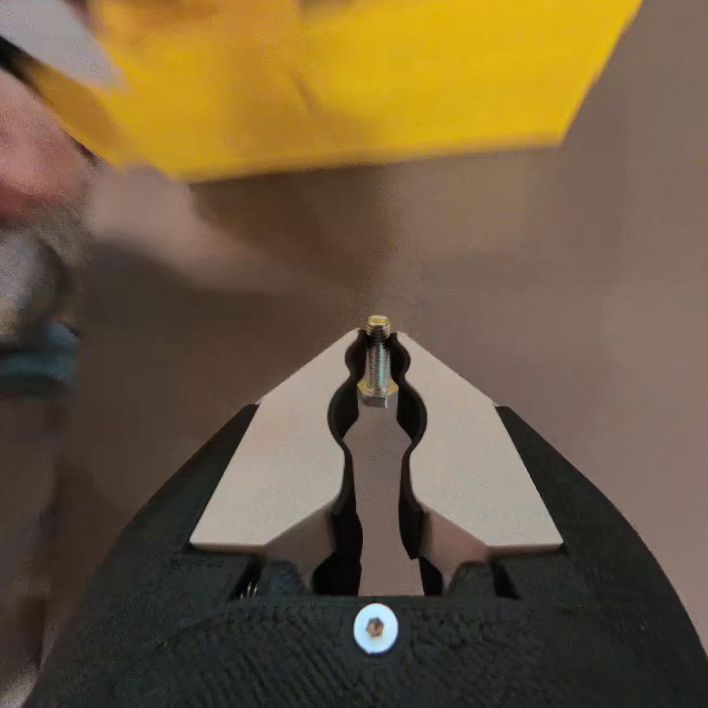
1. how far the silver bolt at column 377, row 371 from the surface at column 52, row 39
140 millimeters
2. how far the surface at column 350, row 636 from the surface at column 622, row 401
206 millimeters
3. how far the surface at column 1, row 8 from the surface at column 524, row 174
225 millimeters
